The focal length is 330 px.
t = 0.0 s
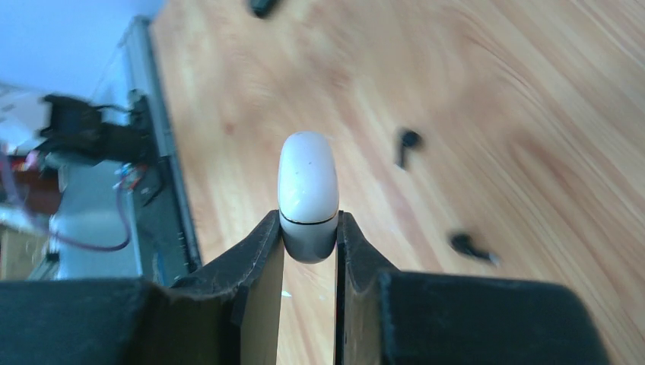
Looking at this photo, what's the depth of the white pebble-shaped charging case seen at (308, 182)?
About 11.5 cm from the camera.
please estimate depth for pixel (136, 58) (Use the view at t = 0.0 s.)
63.7 cm or so.
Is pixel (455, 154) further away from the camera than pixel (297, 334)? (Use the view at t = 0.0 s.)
no
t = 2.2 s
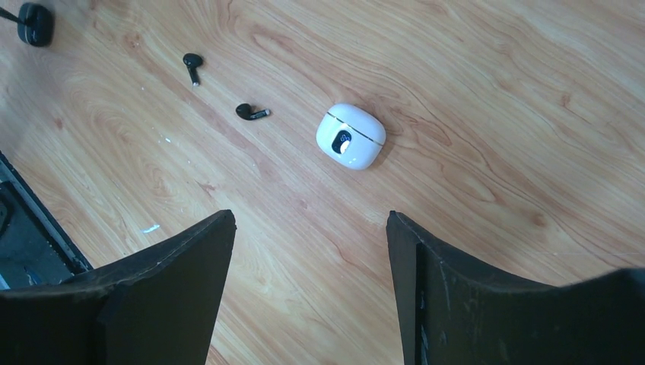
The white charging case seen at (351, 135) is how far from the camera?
The white charging case seen at (351, 135) sits about 25.3 cm away.
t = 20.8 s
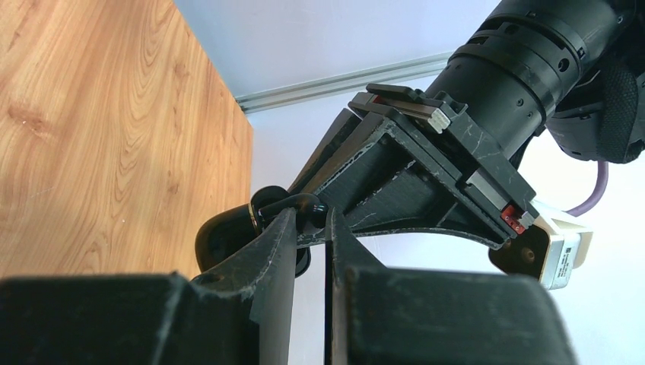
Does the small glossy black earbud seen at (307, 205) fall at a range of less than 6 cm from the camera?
no
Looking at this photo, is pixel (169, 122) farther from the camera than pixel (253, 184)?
no
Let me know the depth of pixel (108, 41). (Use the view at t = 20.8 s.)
34.6 cm from the camera.
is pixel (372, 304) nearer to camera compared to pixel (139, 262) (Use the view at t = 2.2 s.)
no
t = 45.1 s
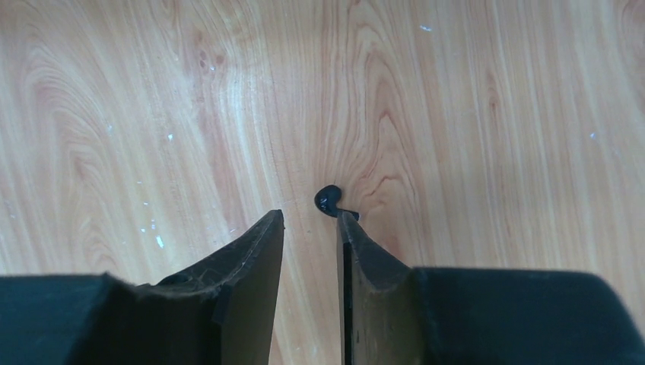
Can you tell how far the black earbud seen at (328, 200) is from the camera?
Roughly 21.0 cm.
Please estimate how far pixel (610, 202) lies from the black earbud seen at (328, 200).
My estimate is 18.3 cm.
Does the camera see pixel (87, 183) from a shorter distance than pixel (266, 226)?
no
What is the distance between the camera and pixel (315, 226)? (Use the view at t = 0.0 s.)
Roughly 11.4 cm from the viewpoint.
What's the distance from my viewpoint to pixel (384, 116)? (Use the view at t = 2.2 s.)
The camera is 26.7 cm from pixel (384, 116).
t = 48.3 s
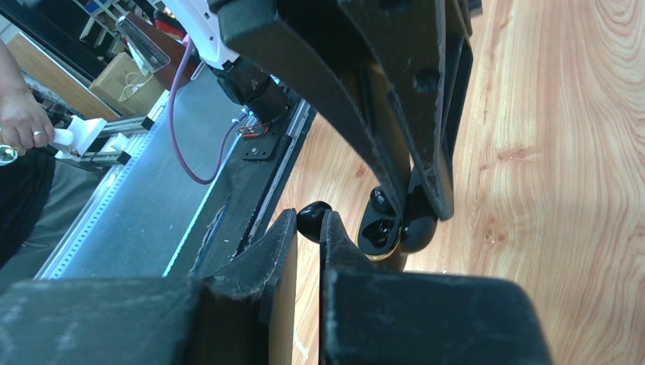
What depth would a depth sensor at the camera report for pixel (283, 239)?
It's roughly 10.4 cm from the lens.
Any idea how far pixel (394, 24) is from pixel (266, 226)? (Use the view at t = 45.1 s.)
15.3 cm or so.
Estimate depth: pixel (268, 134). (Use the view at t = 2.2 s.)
31.0 cm.
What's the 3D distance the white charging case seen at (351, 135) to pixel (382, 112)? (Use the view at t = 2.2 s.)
3.7 cm
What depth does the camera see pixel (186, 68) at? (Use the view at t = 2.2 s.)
Depth: 34.5 cm.
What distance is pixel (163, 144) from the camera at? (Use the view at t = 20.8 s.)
The depth is 41.2 cm.
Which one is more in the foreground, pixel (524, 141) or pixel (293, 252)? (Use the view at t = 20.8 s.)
Looks like pixel (293, 252).
